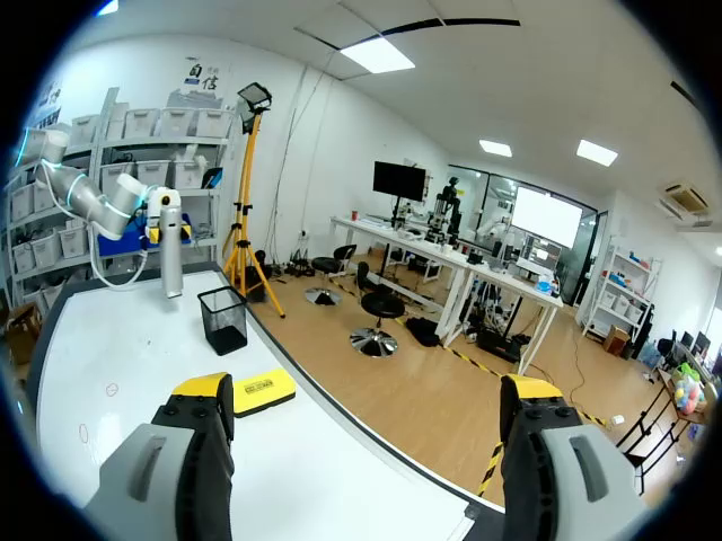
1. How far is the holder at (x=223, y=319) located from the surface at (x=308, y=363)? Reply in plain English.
The 3D distance between the holder at (x=223, y=319) and the surface at (x=308, y=363) comes to 1.22 meters.
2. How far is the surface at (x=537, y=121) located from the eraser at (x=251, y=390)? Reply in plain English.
The 3D distance between the surface at (x=537, y=121) and the eraser at (x=251, y=390) comes to 3.70 meters.
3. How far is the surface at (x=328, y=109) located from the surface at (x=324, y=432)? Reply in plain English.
The 3D distance between the surface at (x=328, y=109) and the surface at (x=324, y=432) comes to 3.28 meters.
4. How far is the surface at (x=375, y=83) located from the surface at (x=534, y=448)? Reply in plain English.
The 3D distance between the surface at (x=375, y=83) and the surface at (x=534, y=448) comes to 3.60 meters.
